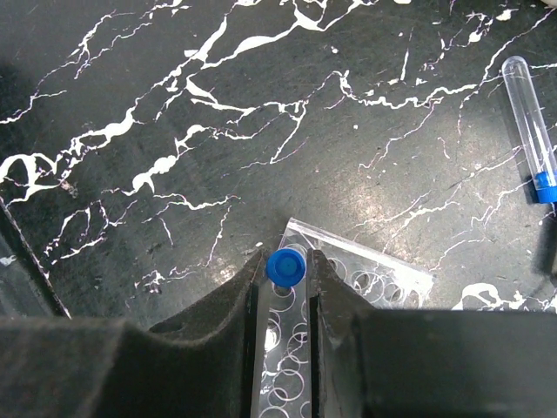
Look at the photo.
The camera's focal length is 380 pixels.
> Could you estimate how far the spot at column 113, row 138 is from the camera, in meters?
It's about 0.223 m away.
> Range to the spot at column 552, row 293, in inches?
Approximately 7.9 in.
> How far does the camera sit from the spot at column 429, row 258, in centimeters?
The depth is 20.6 cm.
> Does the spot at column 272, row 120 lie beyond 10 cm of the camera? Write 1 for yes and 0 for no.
1
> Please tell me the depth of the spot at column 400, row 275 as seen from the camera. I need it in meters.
It's 0.207 m away.
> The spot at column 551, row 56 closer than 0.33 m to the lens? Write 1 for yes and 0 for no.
1
